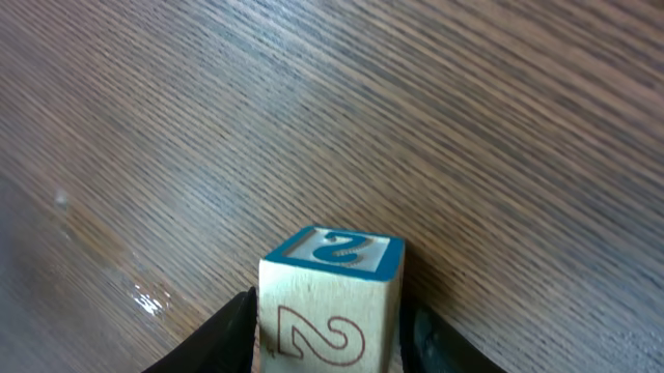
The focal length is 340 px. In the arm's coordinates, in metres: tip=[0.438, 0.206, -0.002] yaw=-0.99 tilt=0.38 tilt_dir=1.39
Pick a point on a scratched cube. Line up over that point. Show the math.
Scratched cube: at (330, 273)
Going straight down, the gripper lands at: (328, 309)
Offset right in the picture: about 0.007 m
Offset up in the picture: about 0.021 m
Picture right, in the arm's axes = (cos(yaw), sin(yaw)) = (cos(-0.99), sin(-0.99)) = (0.549, -0.836)
Picture up, in the arm's axes = (-sin(yaw), cos(yaw)) = (0.836, 0.549)
Move = offset right * picture right + offset up * picture up = 0.007 * (0.549, -0.836) + 0.021 * (0.836, 0.549) = (0.021, 0.006) m
Goal = tip + move = (0.438, 0.206) + (0.021, 0.006) = (0.459, 0.212) m
Distance to move = sqrt(0.021^2 + 0.006^2) = 0.022 m
Lined up before the move (within 0.02 m)? 0.022 >= 0.02, so no
